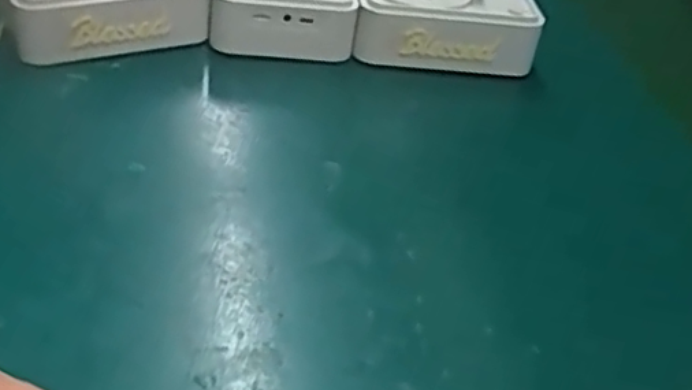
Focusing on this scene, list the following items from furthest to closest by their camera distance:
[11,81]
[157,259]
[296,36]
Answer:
[296,36], [11,81], [157,259]

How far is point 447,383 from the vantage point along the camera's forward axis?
346 mm

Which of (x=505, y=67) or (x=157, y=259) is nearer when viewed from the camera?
(x=157, y=259)

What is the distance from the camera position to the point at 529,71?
562 mm

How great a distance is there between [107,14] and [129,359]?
0.841ft

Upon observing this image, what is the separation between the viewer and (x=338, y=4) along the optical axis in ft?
1.747

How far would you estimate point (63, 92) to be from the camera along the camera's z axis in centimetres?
48.8

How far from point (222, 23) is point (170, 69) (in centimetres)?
4.6

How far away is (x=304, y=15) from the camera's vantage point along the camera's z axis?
528mm

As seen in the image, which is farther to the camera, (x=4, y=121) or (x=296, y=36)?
(x=296, y=36)

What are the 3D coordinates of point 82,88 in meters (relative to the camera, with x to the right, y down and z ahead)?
(-0.165, -0.067, 0.496)

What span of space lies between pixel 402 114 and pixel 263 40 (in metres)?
0.106

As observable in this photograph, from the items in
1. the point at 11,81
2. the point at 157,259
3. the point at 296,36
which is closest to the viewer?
the point at 157,259

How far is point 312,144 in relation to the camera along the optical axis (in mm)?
481

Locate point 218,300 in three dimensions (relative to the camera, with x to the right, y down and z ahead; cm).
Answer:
(-5.9, 4.8, 36.3)

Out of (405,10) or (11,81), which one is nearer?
(11,81)

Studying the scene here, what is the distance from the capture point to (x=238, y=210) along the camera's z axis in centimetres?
42.8

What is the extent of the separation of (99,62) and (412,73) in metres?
0.209

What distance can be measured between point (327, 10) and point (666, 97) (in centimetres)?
27.8

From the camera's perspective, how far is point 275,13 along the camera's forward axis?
0.524 meters

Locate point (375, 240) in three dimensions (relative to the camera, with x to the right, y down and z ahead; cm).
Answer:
(1.5, 2.3, 41.9)

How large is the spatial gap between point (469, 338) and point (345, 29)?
25.2cm

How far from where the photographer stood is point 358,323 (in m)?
0.365
